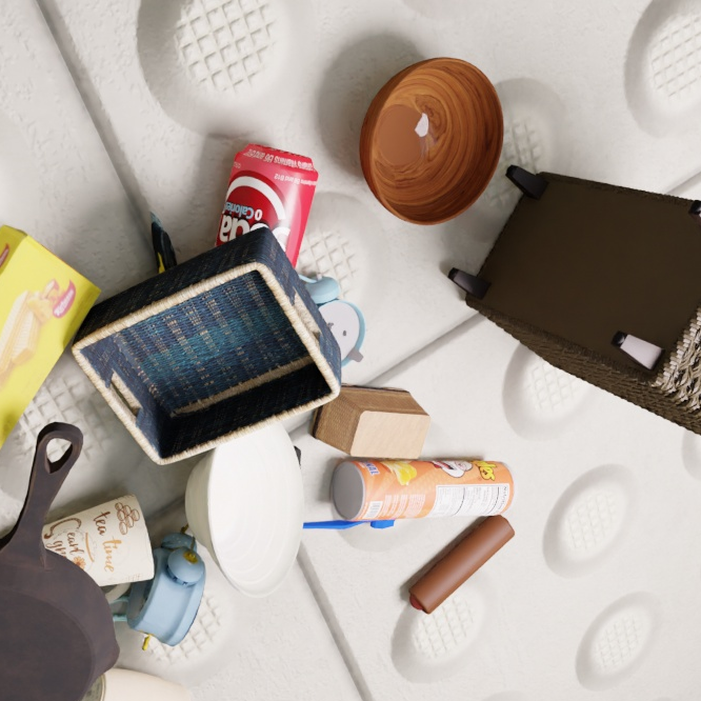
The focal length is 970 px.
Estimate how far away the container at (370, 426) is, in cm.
99.6
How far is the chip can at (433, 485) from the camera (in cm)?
106.0
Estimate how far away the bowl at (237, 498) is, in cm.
91.6
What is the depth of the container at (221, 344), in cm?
82.0
